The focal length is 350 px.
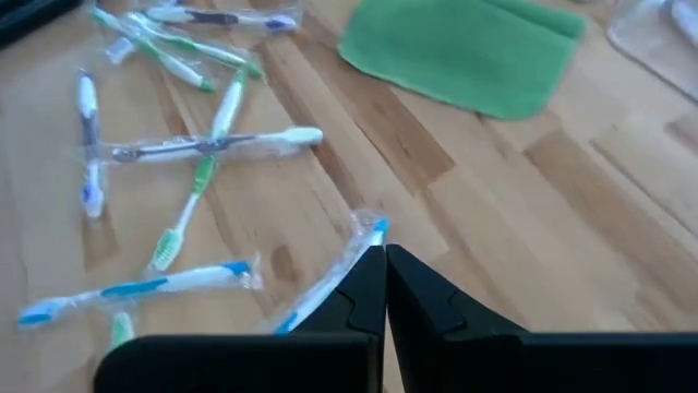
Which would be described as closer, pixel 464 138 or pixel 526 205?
pixel 526 205

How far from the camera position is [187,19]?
378 millimetres

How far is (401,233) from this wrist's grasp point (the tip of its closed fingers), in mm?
151

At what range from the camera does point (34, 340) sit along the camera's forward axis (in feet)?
0.89

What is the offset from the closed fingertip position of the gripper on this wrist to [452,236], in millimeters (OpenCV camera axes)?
(58, 10, 141)

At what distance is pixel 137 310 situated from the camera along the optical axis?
0.27m

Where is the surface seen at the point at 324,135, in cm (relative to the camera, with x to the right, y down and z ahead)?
(-2.7, -5.1, 30.2)

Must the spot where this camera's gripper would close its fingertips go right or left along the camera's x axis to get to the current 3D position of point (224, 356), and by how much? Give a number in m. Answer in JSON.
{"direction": "left", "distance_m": 0.023}

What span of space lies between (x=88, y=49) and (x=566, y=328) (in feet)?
1.75

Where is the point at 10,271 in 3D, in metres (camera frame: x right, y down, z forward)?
(-0.297, 0.065, 0.301)

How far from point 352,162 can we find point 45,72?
384mm

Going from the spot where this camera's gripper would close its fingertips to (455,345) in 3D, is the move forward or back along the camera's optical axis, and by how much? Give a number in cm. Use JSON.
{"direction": "back", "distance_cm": 5.7}

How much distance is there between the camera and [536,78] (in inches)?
11.24

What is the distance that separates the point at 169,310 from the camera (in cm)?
26.3

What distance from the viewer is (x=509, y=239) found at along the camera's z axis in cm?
24.3

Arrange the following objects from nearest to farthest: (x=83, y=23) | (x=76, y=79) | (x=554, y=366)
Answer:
(x=554, y=366)
(x=76, y=79)
(x=83, y=23)

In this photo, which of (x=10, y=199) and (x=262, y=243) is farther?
(x=10, y=199)

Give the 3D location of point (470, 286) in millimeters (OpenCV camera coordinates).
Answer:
(77, 60, 235)

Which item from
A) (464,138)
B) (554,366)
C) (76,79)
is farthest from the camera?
(76,79)

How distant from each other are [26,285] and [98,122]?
161 millimetres

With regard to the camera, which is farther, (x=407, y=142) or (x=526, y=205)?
(x=407, y=142)

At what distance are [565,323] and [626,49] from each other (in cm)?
22.7

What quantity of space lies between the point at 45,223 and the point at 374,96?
12.46 inches

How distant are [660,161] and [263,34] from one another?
359mm

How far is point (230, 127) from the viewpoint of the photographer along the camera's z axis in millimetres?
321

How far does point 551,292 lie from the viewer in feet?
0.74

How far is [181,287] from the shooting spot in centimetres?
26.8
